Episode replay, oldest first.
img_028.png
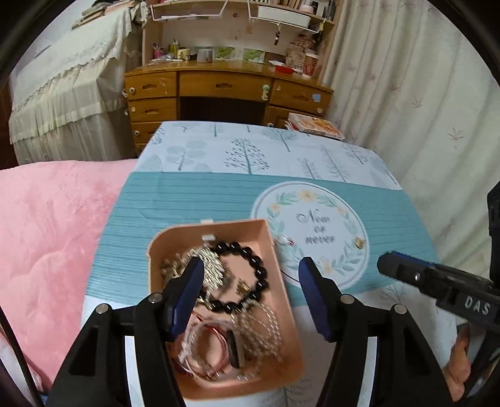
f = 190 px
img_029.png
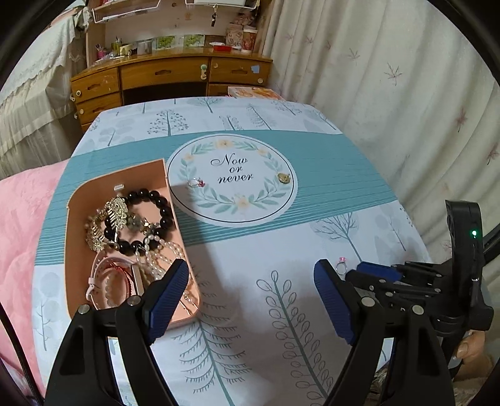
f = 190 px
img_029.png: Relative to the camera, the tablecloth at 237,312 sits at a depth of 169 mm.
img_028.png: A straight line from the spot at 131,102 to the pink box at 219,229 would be 1115 mm long.
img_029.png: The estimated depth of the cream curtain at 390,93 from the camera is 326 mm.
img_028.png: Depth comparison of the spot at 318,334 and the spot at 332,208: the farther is the spot at 332,208.
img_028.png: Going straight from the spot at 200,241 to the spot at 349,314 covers 186 mm.
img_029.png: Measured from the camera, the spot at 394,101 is 329 mm away.
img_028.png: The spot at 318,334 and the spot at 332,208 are 214 mm apart.
